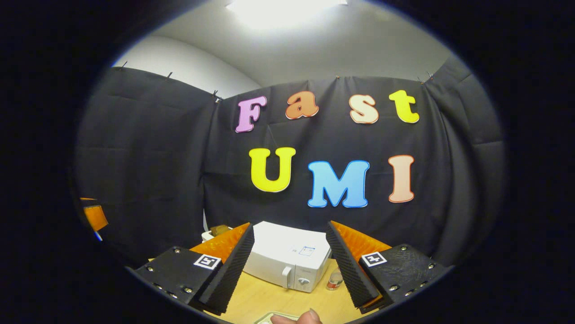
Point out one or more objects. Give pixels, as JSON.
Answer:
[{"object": "bottle", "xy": [334, 280]}]

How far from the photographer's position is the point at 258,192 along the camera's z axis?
91.3 cm

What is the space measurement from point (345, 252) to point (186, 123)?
1387mm

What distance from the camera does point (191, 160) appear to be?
102.0cm

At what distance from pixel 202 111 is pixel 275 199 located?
1122mm

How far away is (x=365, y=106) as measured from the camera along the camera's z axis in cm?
72.2

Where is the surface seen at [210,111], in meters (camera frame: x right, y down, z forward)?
(-0.770, -0.594, 1.161)

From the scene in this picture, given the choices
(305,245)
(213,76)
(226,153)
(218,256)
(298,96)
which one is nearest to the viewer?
(218,256)

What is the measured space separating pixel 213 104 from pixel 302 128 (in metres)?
1.012

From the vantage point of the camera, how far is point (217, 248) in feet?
0.280

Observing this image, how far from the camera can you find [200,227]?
0.930 m

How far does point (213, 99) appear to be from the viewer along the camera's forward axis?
3.911 feet

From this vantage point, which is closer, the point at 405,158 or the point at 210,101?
the point at 405,158

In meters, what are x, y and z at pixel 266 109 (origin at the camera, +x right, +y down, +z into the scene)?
(-0.170, -0.480, 0.995)

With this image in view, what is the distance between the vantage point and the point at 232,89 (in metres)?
2.089

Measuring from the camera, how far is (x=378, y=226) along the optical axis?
0.600 m

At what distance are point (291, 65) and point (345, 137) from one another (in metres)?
2.309

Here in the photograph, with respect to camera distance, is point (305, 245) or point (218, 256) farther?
point (305, 245)
